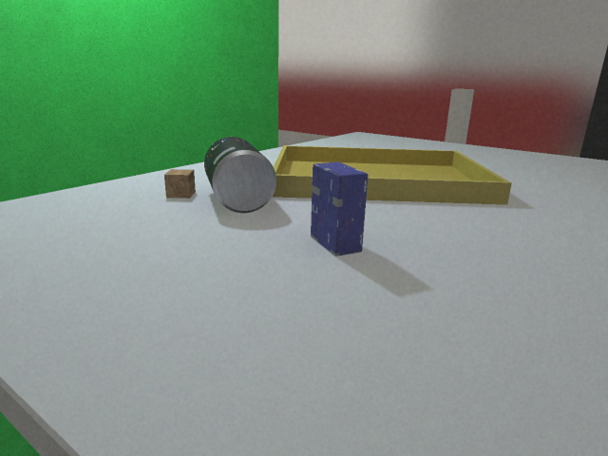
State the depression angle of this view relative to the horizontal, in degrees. 20
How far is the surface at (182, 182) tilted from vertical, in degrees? 0
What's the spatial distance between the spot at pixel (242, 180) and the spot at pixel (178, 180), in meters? 0.110
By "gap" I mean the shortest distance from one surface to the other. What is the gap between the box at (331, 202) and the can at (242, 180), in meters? 0.088
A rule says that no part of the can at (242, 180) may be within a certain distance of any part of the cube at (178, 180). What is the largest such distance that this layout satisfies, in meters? 0.014
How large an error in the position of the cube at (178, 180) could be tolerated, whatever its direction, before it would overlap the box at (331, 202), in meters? 0.199
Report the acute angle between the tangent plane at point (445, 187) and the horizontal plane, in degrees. 90
